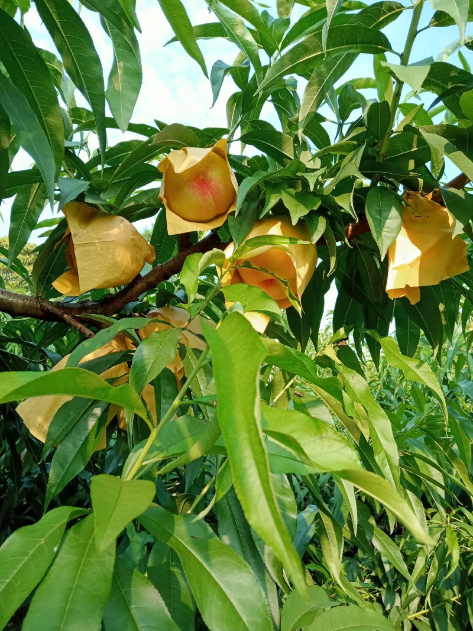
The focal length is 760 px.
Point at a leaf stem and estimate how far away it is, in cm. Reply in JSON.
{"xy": [167, 416], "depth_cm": 53.8}
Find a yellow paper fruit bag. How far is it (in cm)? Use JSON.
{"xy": [53, 403], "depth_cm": 77.7}
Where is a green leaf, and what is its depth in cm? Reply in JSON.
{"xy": [248, 434], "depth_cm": 41.3}
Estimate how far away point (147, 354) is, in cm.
63.0
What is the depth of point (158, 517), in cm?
54.3
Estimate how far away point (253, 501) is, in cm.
39.9
